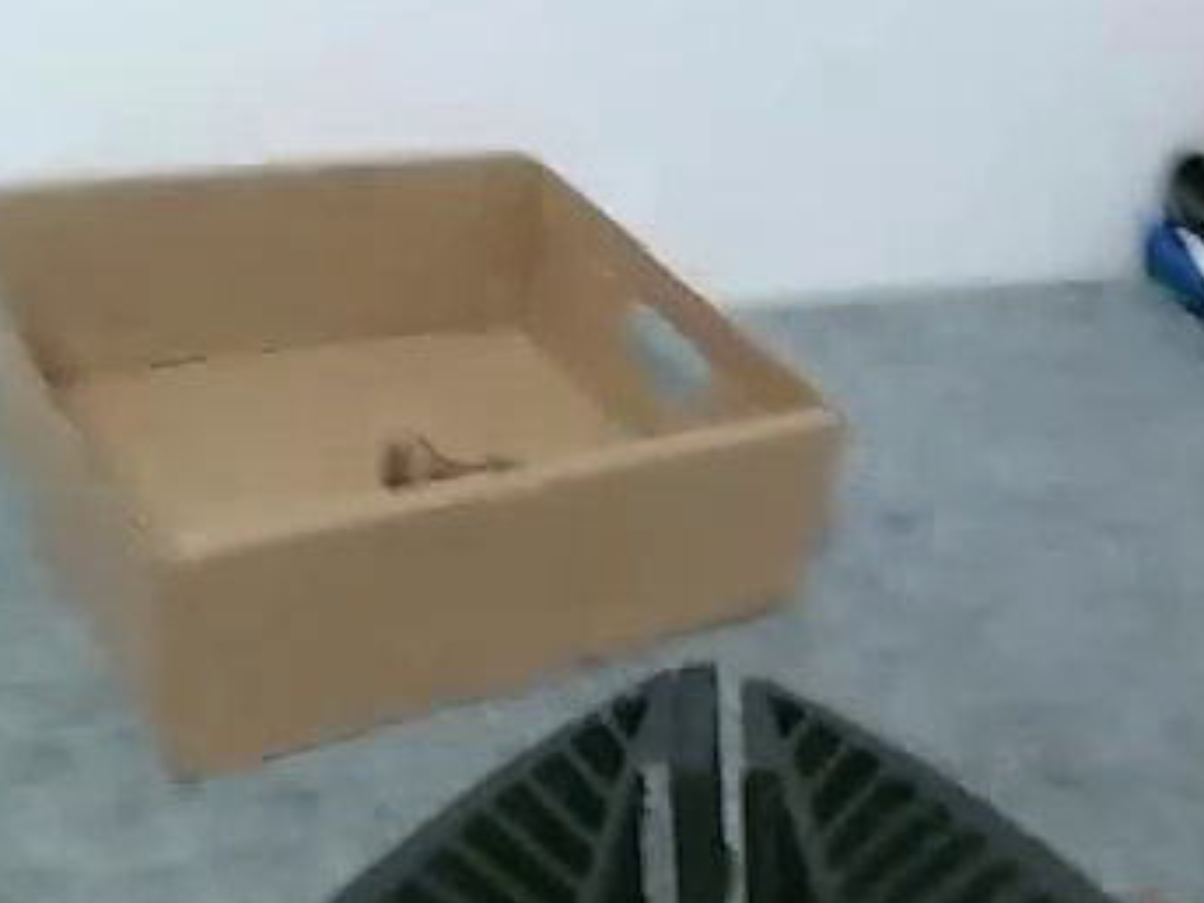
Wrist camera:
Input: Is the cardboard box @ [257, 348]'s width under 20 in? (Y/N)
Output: Y.
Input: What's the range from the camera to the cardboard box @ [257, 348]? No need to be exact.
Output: Roughly 53 cm.
